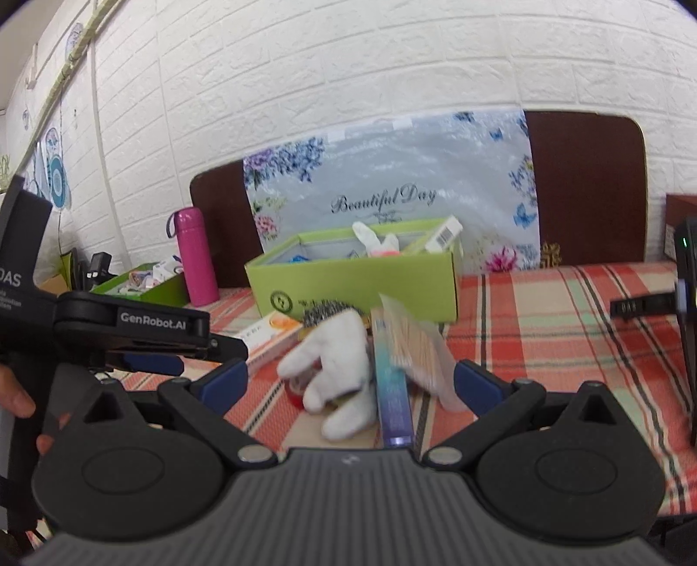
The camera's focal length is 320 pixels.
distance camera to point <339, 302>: 392 millimeters
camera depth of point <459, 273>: 393 millimeters
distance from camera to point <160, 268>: 655 millimeters
